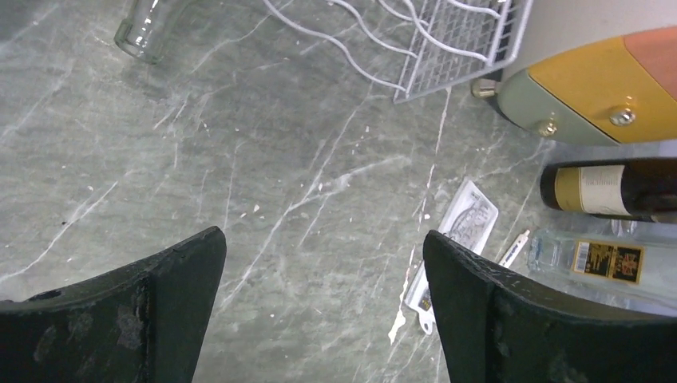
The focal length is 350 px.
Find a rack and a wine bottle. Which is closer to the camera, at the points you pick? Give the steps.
Rack: pixel (466, 33), depth ≈ 31.3 cm
Wine bottle: pixel (610, 187), depth ≈ 43.5 cm
Comparison: 31.3 < 43.5
Answer: rack
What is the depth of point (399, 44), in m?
0.385
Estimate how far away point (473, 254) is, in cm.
11.0
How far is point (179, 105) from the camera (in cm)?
28.1
